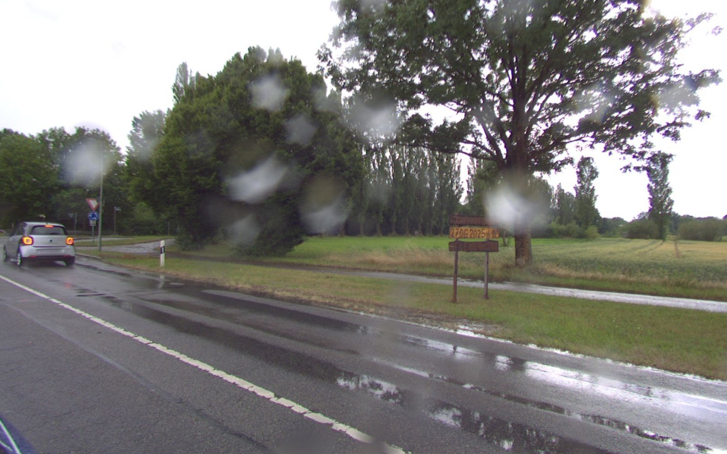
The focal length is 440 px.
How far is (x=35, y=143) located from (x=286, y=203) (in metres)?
59.7

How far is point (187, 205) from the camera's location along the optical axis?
79.3 feet

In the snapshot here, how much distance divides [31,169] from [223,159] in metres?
47.6

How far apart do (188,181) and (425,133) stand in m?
11.7

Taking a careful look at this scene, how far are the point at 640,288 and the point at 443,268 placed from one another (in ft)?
20.7

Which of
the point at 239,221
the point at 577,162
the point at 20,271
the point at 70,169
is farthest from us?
the point at 70,169

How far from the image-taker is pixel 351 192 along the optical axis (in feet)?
70.0

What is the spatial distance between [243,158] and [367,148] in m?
6.38

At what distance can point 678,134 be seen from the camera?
1363 cm

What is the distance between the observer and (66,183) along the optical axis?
2205 inches

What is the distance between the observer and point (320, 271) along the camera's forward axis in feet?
53.7

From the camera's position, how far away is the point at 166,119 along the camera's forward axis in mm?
25309

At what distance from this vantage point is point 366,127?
15.8 metres

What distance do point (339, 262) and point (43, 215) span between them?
53511 millimetres

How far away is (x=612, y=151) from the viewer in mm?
16803

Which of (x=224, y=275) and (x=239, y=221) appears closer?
(x=224, y=275)

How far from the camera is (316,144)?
20.8 meters

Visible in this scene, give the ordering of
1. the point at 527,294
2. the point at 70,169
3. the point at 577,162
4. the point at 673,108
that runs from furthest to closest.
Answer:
1. the point at 70,169
2. the point at 577,162
3. the point at 673,108
4. the point at 527,294

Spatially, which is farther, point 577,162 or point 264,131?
point 264,131

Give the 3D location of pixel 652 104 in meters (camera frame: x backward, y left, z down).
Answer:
(-12.64, -8.24, -3.40)

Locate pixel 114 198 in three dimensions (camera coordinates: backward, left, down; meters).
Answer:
(-58.66, 33.17, -3.63)

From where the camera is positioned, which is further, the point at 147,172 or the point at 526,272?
the point at 147,172

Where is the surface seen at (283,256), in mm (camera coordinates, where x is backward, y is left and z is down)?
(-22575, 4080, 1467)
